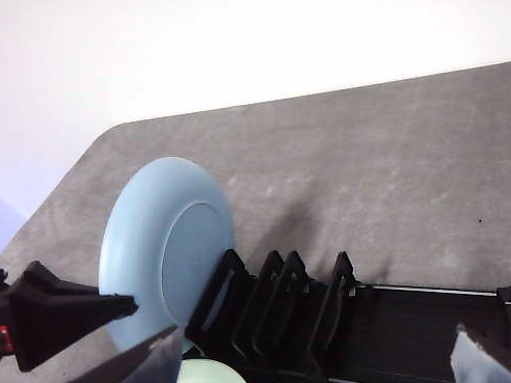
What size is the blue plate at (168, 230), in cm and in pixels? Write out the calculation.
True size ≈ 16.7 cm
Edges: (110, 332), (205, 170)
Size in the image = √((205 - 110)² + (332 - 170)²) = 188 px
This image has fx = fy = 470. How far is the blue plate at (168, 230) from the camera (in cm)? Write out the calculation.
Depth = focal length · true size / size in the image = 470 · 16.7 / 188 = 41.8 cm
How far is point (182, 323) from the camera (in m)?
0.445
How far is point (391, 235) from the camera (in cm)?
53.1
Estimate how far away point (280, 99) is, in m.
0.822
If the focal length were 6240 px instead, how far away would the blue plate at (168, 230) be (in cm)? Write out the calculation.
Depth = focal length · true size / size in the image = 6240 · 16.7 / 188 = 554.3 cm
